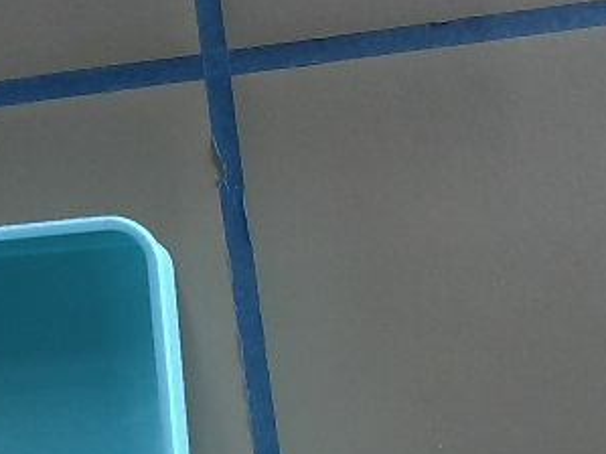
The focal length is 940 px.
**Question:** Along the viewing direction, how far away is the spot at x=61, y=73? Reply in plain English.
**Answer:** I'd say 36.9 centimeters.

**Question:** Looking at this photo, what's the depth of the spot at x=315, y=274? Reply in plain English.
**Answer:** 37.2 centimeters.

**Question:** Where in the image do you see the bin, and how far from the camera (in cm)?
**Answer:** x=165, y=426, 37.0 centimeters

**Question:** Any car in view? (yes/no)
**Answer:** No.

